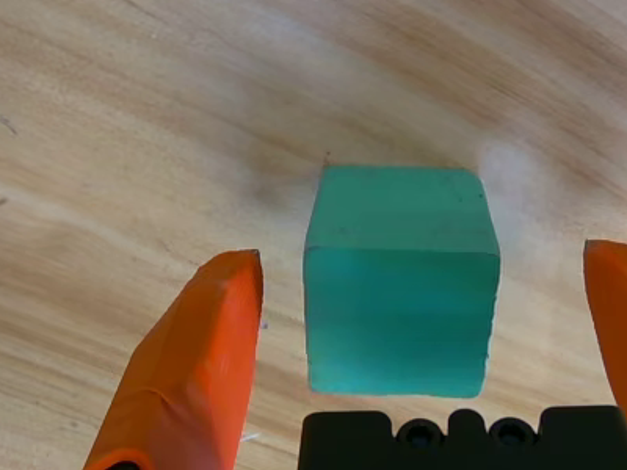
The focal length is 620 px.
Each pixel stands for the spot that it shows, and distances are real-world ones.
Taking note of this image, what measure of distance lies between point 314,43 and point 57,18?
0.06m

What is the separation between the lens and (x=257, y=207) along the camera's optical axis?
0.554 ft

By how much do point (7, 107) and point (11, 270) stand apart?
0.05 metres

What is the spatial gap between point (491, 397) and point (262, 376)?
74 mm

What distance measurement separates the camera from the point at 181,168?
0.17 m

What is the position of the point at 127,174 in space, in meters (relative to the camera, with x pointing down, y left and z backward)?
(-0.016, 0.048, -0.168)

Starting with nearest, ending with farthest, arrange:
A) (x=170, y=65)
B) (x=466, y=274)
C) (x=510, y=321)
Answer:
(x=466, y=274) → (x=170, y=65) → (x=510, y=321)

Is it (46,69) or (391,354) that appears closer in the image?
(391,354)

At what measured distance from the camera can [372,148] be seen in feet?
0.51

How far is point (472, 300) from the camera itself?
12.6 centimetres

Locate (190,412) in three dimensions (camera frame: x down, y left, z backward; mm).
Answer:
(29, 19, -102)

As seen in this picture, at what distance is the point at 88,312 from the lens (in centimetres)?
19.4

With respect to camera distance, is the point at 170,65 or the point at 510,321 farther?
the point at 510,321

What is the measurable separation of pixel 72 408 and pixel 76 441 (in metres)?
0.02

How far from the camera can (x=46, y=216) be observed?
0.585ft

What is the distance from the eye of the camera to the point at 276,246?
6.87 inches

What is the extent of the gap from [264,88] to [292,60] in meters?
0.01

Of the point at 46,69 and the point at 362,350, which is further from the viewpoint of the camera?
the point at 46,69

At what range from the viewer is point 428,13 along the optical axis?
138mm

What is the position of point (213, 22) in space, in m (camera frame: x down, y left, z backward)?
(-0.049, 0.023, -0.145)

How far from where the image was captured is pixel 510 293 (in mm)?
173

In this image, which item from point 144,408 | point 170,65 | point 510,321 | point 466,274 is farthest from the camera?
point 510,321

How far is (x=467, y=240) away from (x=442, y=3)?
5.4 cm
